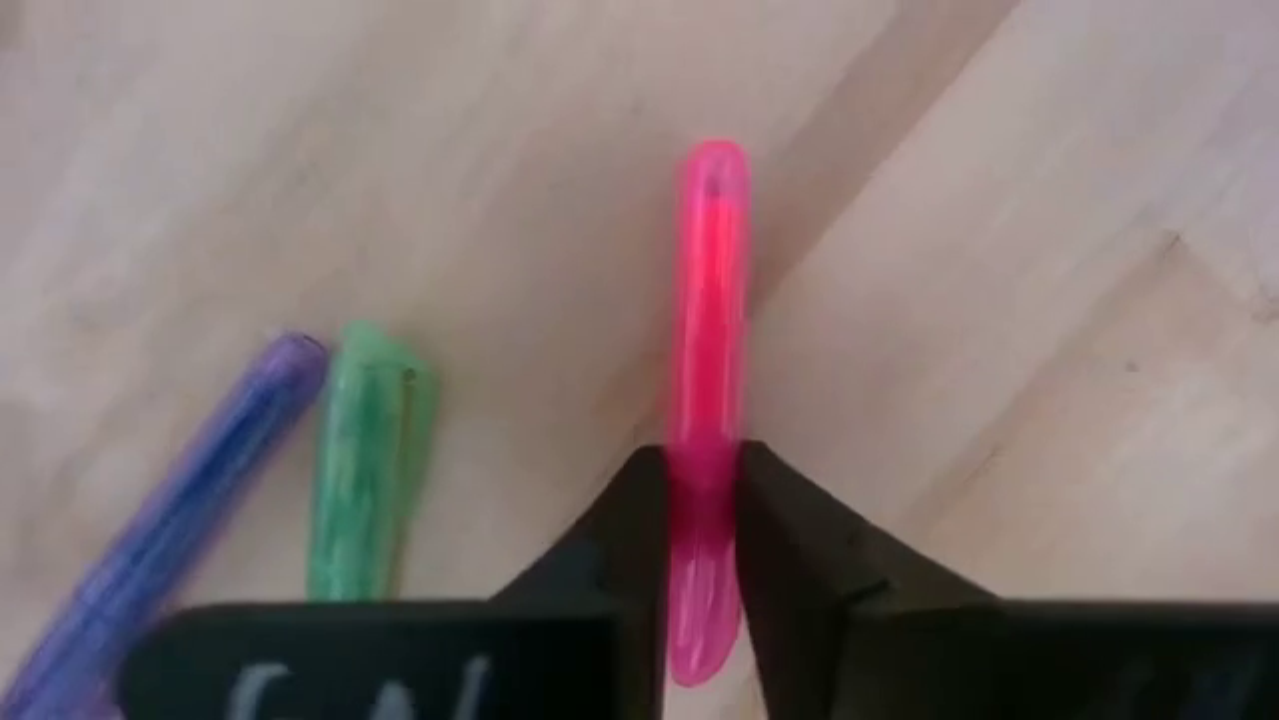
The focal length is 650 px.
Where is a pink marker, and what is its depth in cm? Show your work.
Location: (708, 301)
Edges: (669, 412), (739, 413)
Apparent size = sqrt((739 - 669)^2 + (413 - 412)^2) = 70 px
Physical size ≈ 1.1 cm
Depth = focal length * physical size / apparent size = 650 * 1.1 / 70 = 10.2 cm
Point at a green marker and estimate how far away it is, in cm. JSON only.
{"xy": [368, 471], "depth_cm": 9.9}
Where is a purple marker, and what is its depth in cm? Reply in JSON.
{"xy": [180, 499], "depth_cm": 9.8}
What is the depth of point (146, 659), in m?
0.035
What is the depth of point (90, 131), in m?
0.090
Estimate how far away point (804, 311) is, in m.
0.103
